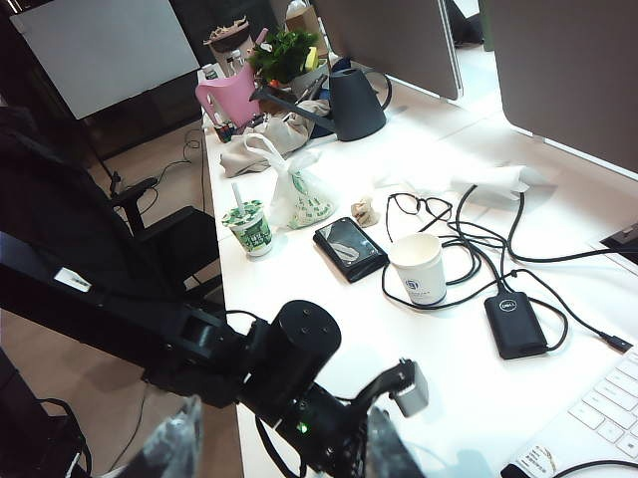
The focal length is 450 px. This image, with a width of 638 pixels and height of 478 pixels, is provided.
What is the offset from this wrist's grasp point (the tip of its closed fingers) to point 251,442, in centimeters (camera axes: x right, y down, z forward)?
(-8.4, 22.3, 48.0)

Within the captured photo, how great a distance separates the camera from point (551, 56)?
2.476 feet

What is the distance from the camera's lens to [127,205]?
80.74 inches

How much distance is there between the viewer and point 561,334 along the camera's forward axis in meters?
0.545

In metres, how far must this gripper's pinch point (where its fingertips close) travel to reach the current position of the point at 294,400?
0.320

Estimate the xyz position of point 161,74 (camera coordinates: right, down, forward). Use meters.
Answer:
(-1.540, -1.547, 4.309)

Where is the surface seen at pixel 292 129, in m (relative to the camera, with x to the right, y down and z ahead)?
(-0.097, -0.324, 1.362)

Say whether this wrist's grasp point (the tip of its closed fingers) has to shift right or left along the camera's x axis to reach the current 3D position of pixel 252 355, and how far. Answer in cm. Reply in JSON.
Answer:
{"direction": "left", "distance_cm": 5.4}

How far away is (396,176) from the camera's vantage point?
3.312ft

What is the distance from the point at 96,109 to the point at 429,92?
12.710 feet

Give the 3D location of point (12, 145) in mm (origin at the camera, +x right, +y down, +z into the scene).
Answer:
(-932, -274, 1356)

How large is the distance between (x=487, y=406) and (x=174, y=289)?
1465 millimetres

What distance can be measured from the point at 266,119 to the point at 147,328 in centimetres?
126.5

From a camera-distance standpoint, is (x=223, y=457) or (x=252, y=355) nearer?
(x=252, y=355)

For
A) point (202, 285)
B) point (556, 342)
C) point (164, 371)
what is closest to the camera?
point (164, 371)

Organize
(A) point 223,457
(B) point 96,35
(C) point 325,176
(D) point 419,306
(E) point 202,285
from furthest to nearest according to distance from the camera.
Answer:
(B) point 96,35, (E) point 202,285, (A) point 223,457, (C) point 325,176, (D) point 419,306

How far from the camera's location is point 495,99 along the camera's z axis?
1165 mm

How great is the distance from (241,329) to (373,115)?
75.0 cm

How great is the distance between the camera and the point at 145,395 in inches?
73.76

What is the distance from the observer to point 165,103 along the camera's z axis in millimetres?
4746

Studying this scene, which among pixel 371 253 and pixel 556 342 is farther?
pixel 371 253

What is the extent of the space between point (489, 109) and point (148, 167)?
4.002m

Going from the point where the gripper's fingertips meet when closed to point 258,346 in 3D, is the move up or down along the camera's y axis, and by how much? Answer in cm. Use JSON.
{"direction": "down", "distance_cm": 5.8}

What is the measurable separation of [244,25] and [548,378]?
2369 mm

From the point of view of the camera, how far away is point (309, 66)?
1578 mm

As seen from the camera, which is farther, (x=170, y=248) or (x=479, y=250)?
(x=170, y=248)

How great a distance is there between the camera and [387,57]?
1.526 m
